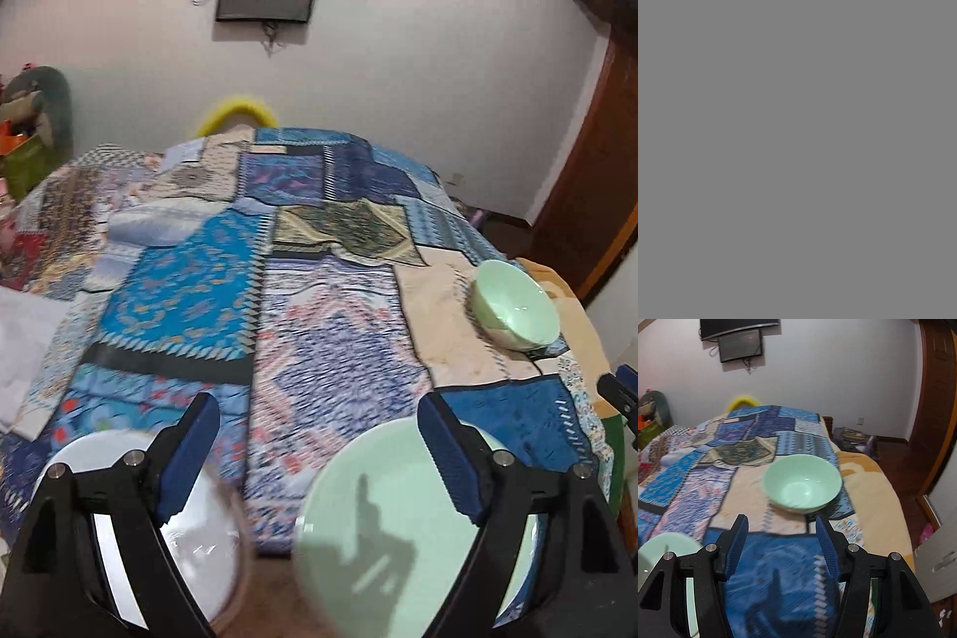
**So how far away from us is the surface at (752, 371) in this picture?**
1083 mm

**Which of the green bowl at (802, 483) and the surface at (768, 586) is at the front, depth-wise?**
the surface at (768, 586)

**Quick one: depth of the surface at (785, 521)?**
236 mm

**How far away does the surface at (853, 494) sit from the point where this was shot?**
256 mm

